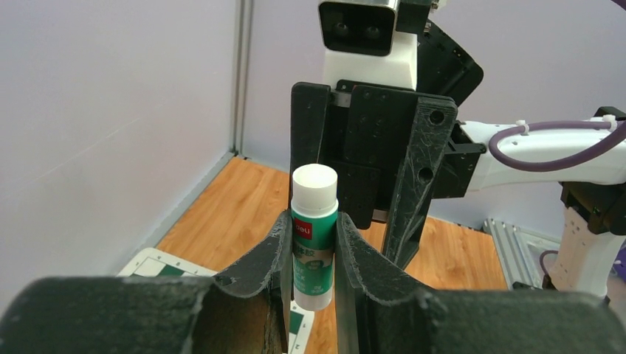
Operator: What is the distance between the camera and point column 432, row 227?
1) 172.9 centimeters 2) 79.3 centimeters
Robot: 2)
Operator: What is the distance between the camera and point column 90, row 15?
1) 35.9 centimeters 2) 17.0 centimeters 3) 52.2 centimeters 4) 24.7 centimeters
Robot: 1)
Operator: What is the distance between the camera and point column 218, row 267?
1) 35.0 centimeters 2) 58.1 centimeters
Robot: 2)
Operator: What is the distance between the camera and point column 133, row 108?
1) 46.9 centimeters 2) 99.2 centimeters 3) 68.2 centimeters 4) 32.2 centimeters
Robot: 1)
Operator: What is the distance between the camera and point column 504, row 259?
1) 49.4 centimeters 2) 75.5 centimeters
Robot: 2)
